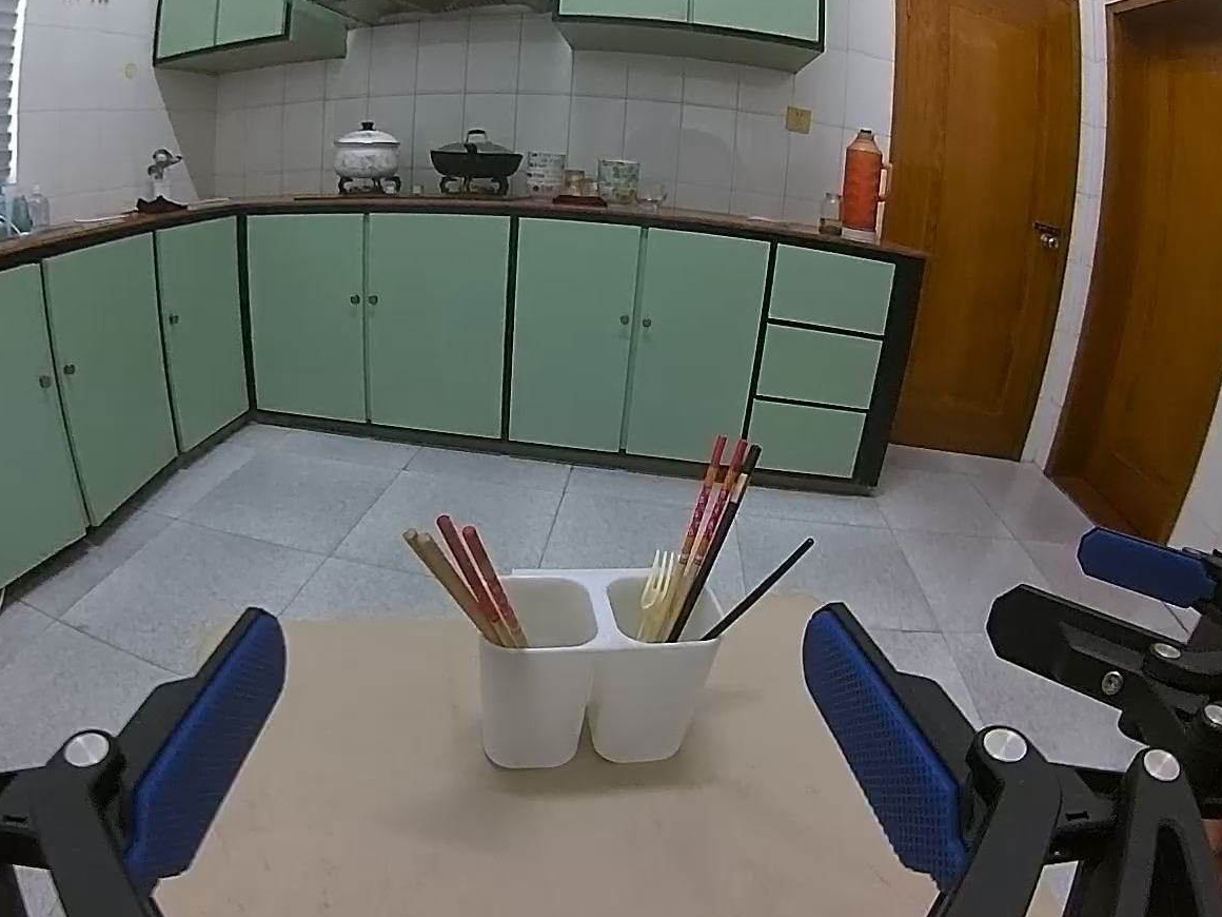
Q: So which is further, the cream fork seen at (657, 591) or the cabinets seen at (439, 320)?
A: cabinets
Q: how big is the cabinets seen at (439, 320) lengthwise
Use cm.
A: 67.7
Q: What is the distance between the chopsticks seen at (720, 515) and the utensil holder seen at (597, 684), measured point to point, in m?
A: 0.135
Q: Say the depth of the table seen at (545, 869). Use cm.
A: 32.1
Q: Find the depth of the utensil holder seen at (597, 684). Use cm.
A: 36.9
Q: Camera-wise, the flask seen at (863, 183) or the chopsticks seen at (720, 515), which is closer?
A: chopsticks
